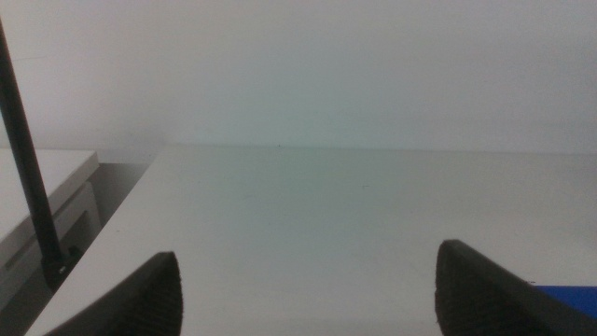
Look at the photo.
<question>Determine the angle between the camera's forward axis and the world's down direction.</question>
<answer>65 deg</answer>
